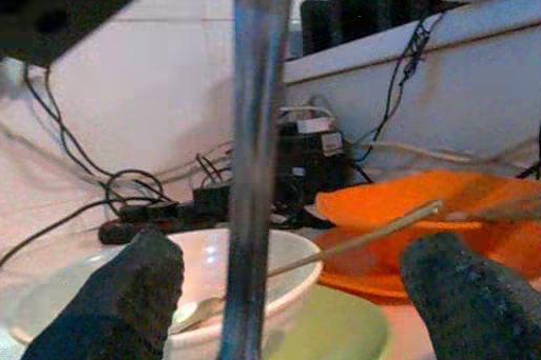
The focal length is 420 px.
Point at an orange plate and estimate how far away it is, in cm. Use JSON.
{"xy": [335, 205], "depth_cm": 40.7}
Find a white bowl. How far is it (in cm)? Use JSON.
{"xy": [190, 353], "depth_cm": 16.5}
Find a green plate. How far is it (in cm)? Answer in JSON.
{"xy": [328, 358], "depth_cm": 24.0}
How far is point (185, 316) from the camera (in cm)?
30.2
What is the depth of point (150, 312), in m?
0.082
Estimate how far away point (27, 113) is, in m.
0.644
